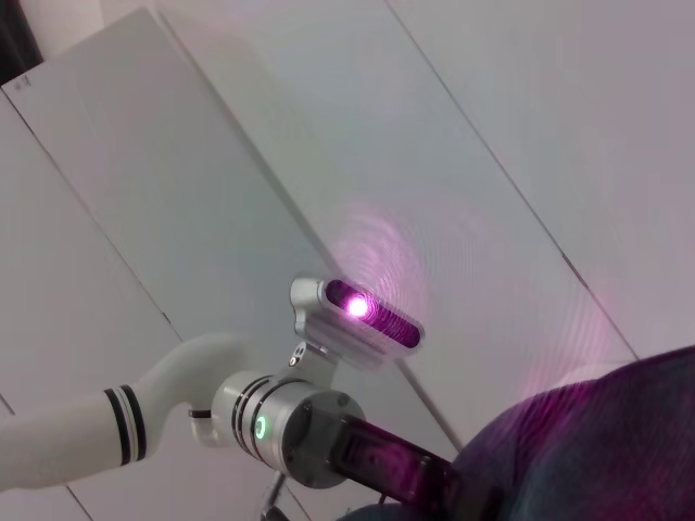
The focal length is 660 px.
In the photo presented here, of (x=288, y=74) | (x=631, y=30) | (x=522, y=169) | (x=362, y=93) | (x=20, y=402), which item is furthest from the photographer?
(x=20, y=402)

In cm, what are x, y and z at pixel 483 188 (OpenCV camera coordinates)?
(15.4, -9.0, 78.7)

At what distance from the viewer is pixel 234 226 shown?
1541 mm

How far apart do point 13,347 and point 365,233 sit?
85.6cm

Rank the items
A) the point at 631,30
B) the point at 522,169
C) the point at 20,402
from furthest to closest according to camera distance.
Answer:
the point at 20,402 > the point at 522,169 > the point at 631,30

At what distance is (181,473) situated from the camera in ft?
4.925

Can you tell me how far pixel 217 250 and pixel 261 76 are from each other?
505 mm

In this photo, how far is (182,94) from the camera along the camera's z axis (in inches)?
60.68

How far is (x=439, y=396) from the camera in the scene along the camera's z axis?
54.94 inches

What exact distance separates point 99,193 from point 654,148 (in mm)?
1267

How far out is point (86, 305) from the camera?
149.2 cm

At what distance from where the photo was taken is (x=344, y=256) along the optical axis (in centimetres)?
136.9

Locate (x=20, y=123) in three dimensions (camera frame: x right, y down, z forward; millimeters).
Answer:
(-756, -317, 1499)

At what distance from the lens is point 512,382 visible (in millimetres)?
1043

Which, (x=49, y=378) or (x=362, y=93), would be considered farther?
(x=49, y=378)

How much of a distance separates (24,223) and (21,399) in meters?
0.393

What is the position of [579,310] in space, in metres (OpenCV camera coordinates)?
(0.265, 0.056, 0.780)

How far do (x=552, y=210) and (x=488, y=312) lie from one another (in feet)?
0.941

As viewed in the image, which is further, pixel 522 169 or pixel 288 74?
pixel 288 74

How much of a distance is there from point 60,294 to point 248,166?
0.510 m

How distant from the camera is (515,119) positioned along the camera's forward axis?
671 millimetres

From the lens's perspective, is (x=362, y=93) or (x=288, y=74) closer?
(x=362, y=93)

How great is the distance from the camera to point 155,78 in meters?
1.537
